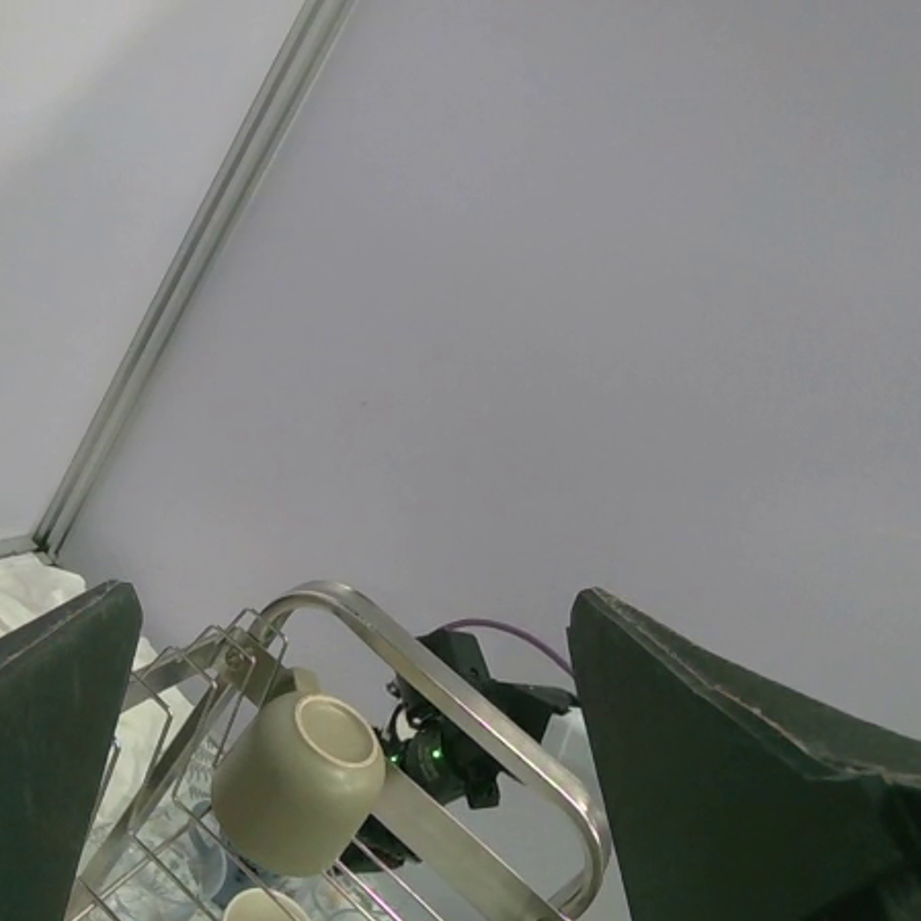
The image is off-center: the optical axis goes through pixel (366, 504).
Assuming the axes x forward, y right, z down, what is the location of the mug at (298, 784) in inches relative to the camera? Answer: [12.2, -1.0, 4.3]
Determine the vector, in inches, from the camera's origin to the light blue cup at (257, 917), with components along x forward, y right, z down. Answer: [23.8, -3.2, 12.4]
